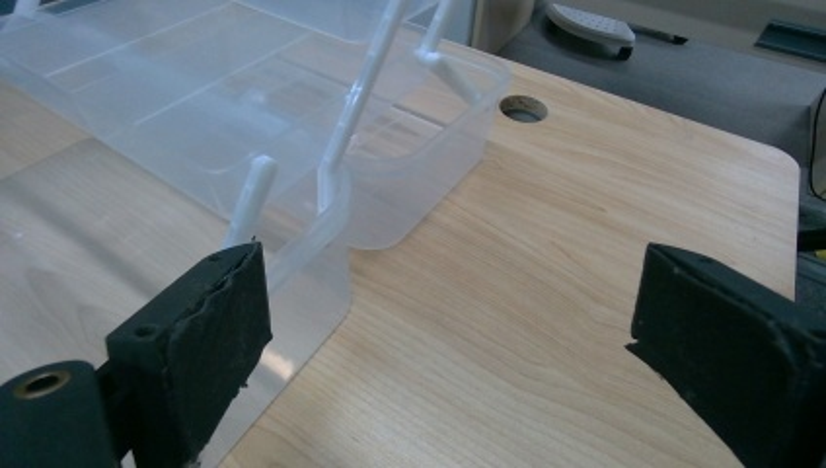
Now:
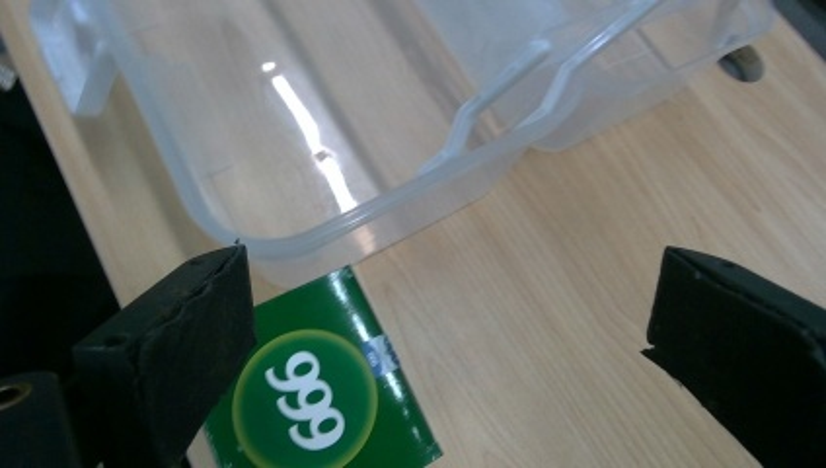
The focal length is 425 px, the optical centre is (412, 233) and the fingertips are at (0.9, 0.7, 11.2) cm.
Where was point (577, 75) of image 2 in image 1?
[338, 171]
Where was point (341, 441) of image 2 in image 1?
out of view
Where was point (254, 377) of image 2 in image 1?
out of view
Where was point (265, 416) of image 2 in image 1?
out of view
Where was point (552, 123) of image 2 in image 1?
[338, 221]
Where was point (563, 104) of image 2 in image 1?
[341, 200]
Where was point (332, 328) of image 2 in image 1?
out of view
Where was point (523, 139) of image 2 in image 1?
[315, 245]
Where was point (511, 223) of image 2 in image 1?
[383, 328]
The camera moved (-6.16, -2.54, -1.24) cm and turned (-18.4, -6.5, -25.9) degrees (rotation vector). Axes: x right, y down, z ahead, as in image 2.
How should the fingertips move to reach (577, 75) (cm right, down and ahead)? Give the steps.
In image 1: (338, 171)
Lens distortion: small
Corrected for the turn = (338, 171) rotated by (18.4, 6.5, 25.9) degrees = (451, 6)
Shift in x = 451 − 577 = -126 px
Pixels from centre = 451 − 412 = 39 px
Depth = (focal length × move right − pixels from centre × move ahead) ÷ shift = (425 × (-6.16) − 39 × (-1.24)) ÷ (-126) = (-2618 − (-48.36)) ÷ (-126) = -2569.64 ÷ (-126) = 20.4 cm
Right of the camera = (x − centre x) × depth ÷ focal length = (577 − 412) × 20.4 ÷ 425 = 7.9 cm
Down from the camera = (y − centre y) × depth ÷ focal length = (75 − 233) × 20.4 ÷ 425 = -7.6 cm
From the fingertips = (right, down, depth) − fingertips = (7.9, -7.6, 20.4) − (0.9, 0.7, 11.2) = (7.0, -8.3, 9.2) cm
Would closing now pinch that exact spot? no
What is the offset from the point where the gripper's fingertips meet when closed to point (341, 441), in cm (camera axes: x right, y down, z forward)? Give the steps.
In image 1: out of view, so can't triangulate
Depth ≈ 15.8 cm
Right of the camera = (x − centre x) × depth ÷ focal length = (341 − 412) × 15.8 ÷ 425 = -2.6 cm
Down from the camera = (y − centre y) × depth ÷ focal length = (441 − 233) × 15.8 ÷ 425 = 7.7 cm
From the fingertips = (right, down, depth) − fingertips = (-2.6, 7.7, 15.8) − (0.9, 0.7, 11.2) = (-3.5, 7.0, 4.6) cm
Would closing now pinch that exact spot? no
